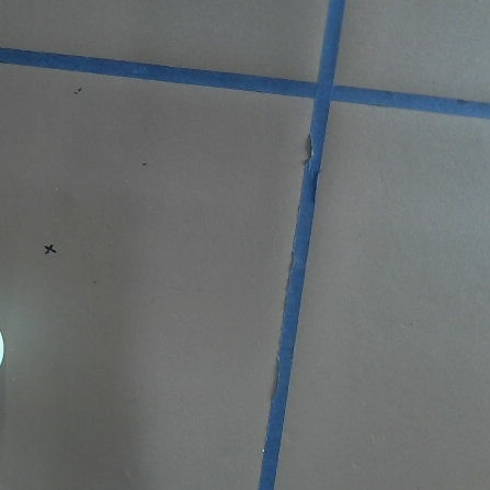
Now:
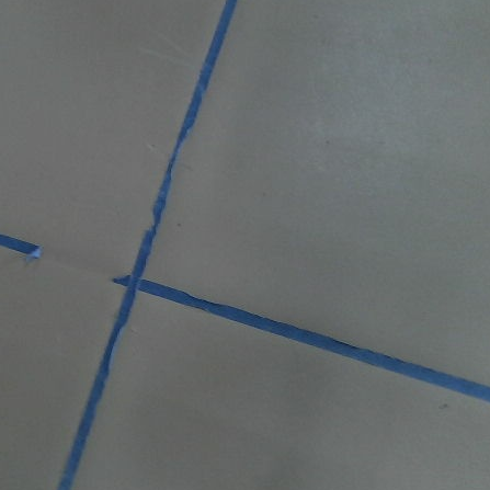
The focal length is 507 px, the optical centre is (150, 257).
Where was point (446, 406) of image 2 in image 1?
[83, 90]
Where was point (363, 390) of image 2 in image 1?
[0, 93]
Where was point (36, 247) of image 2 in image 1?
out of view
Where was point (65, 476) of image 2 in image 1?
out of view
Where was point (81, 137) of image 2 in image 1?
out of view
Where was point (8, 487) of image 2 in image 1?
out of view
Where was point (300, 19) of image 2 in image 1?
out of view
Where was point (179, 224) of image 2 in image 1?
out of view
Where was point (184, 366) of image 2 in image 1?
out of view
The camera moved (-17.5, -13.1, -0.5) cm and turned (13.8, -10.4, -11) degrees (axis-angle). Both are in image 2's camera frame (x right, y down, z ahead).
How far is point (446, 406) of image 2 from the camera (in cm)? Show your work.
Same point in image 1: (83, 90)
Lens distortion: small
Corrected for the turn = (83, 90) rotated by (-13.8, 10.4, 11) degrees = (196, 217)
Shift in x = 196 − 446 = -250 px
Pixels from centre = 196 − 150 = 46 px
Depth = (focal length × move right − pixels from centre × move ahead) / shift = (507 × (-17.5) − 46 × (-0.5)) / (-250) = (-8872.5 − (-23)) / (-250) = -8849.5 / (-250) = 35.4 cm
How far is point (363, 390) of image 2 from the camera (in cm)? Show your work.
Same point in image 1: (0, 93)
Lens distortion: small
Corrected for the turn = (0, 93) rotated by (-13.8, 10.4, 11) degrees = (121, 208)
Shift in x = 121 − 363 = -242 px
Pixels from centre = 121 − 150 = -29 px
Depth = (focal length × move right − pixels from centre × move ahead) / shift = (507 × (-17.5) − (-29) × (-0.5)) / (-242) = (-8872.5 − 14.5) / (-242) = -8887 / (-242) = 36.7 cm
